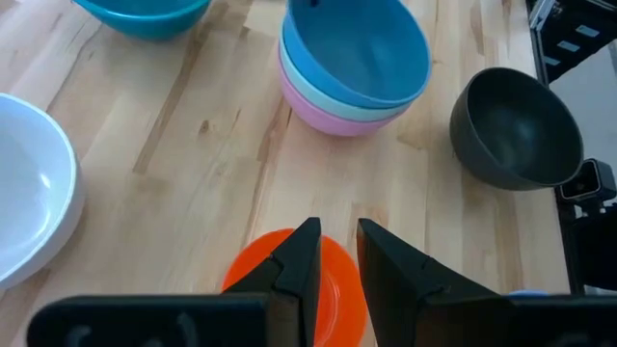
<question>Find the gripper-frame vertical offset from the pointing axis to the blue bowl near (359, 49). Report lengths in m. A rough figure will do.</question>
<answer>The gripper's vertical error to the blue bowl near (359, 49), expressed in its own frame, is 0.07 meters up.</answer>
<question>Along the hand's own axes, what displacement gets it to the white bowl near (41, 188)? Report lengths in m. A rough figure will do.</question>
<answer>Move 0.24 meters to the left, 0.04 meters down and 0.14 meters forward.</answer>
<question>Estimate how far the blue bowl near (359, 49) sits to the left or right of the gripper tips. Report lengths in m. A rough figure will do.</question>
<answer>My estimate is 0.04 meters to the right.</answer>
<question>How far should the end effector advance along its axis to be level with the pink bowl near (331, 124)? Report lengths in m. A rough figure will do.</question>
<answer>About 0.20 meters, forward only.</answer>
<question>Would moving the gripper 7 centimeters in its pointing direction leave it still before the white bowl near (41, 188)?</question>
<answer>Yes.</answer>
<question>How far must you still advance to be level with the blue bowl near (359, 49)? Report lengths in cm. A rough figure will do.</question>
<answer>27 centimeters from the fingertips.</answer>
